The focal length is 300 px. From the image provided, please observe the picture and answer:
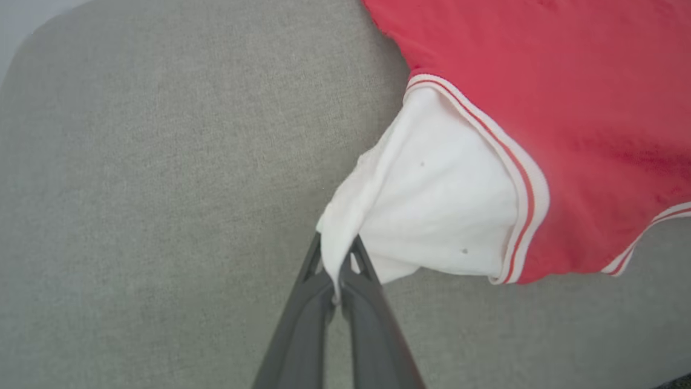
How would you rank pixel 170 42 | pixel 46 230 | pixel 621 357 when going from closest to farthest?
pixel 621 357 < pixel 46 230 < pixel 170 42

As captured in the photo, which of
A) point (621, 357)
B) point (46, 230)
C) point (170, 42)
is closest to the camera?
point (621, 357)

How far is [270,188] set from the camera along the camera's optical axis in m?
0.212

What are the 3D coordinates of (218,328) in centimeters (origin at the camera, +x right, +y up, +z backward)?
(-8.2, -8.6, -19.1)

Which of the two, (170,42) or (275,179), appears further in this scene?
(170,42)

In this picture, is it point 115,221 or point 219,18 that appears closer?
point 115,221

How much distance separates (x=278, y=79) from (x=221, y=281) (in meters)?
0.162

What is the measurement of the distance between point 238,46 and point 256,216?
0.531ft

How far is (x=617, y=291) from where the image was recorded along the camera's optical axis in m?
0.189

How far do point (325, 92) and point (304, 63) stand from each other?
3.6 cm

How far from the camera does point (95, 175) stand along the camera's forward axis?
0.229m

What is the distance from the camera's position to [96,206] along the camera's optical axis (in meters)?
0.219

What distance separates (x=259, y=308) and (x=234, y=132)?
130mm

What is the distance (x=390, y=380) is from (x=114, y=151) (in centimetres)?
27.4

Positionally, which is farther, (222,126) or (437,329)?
(222,126)

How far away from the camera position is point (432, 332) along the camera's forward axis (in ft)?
0.618

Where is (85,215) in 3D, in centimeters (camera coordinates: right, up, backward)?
(-19.8, -1.6, -21.8)

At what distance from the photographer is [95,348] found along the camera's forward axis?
7.51 inches

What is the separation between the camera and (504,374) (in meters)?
0.182

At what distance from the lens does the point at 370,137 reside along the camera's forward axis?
21.9 cm

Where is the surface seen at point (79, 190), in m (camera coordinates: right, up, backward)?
(-0.210, 0.003, -0.226)

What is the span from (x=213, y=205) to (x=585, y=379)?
0.861 ft

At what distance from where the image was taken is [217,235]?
0.205 metres
